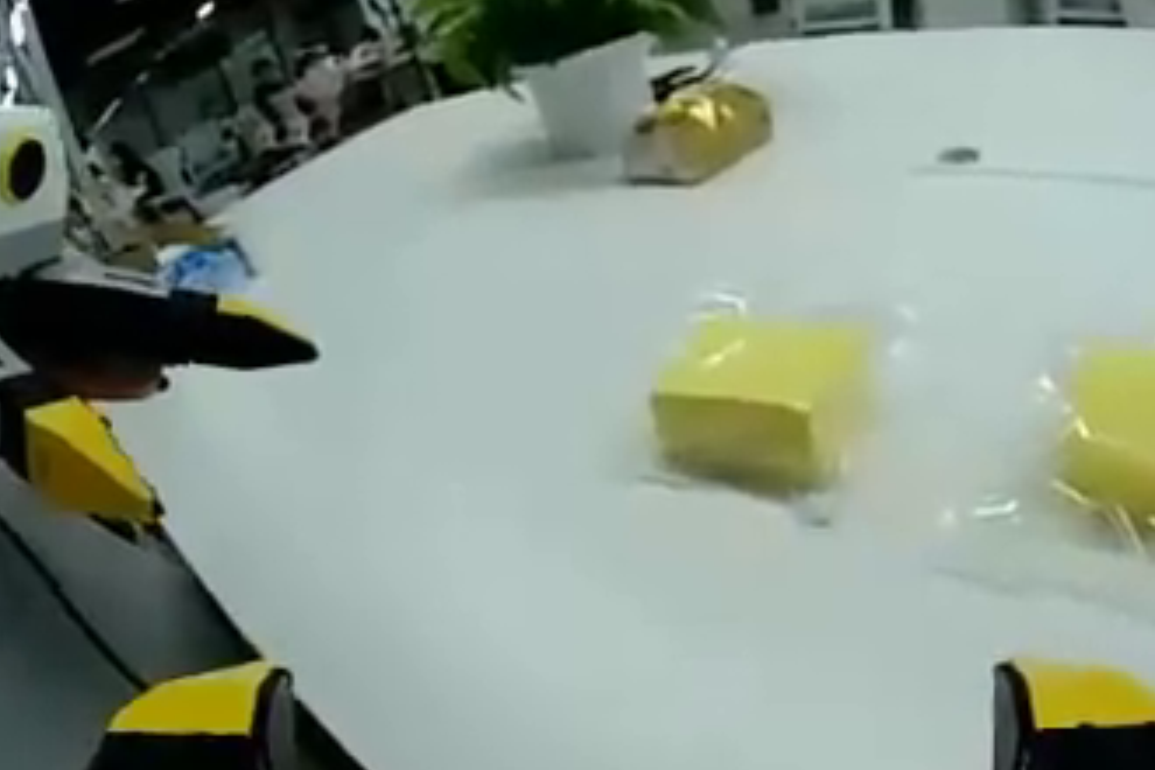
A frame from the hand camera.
Q1. For the potted plant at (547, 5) and the large yellow silicone block at (764, 397) to be equally far from the camera by moving only the potted plant, should the potted plant go away from the camera or toward the camera?
A1. toward the camera

Q2. If you ran a tape measure from the lens to each object, which of the potted plant or the large yellow silicone block at (764, 397) would give the smaller reading?
A2. the large yellow silicone block

Q3. If this photo were flipped upside down, would the large yellow silicone block at (764, 397) appear below the potted plant?
A3. no

Q4. After mirroring the image left-to-right, would the large yellow silicone block at (764, 397) sit to the right or left of the potted plant?
A4. left

Q5. Sweeping your gaze down the frame from its upper edge, which would you notice first, the potted plant or the large yellow silicone block at (764, 397)?
A5. the potted plant

Q6. To shift the view from the large yellow silicone block at (764, 397) toward the potted plant, should the camera pan right or left?
A6. left

